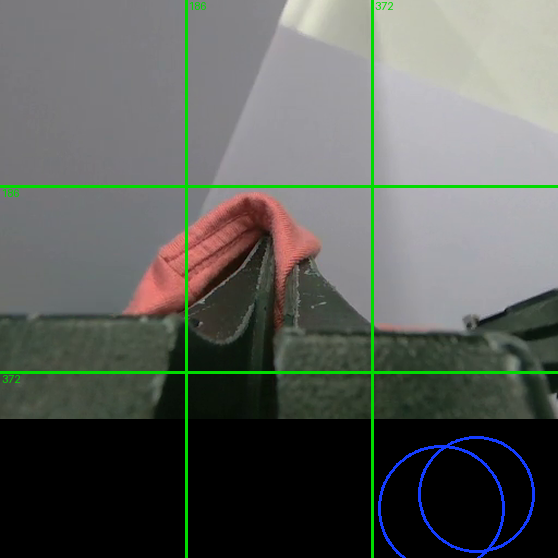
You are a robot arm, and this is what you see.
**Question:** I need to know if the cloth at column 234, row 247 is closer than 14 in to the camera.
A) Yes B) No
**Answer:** A

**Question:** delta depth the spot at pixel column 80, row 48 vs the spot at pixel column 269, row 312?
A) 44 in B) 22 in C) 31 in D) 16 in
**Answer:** B

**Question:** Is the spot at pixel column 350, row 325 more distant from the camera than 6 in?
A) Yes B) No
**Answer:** B

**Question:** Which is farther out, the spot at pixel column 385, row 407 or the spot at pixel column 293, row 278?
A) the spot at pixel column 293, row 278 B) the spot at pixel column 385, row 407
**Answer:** A

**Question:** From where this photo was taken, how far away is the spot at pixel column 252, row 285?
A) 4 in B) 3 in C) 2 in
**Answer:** A

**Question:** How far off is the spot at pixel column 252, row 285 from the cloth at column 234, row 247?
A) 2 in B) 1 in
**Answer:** A

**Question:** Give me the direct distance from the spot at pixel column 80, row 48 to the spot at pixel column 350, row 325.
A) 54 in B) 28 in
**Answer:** B

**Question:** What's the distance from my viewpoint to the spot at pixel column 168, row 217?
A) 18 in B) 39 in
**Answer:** B

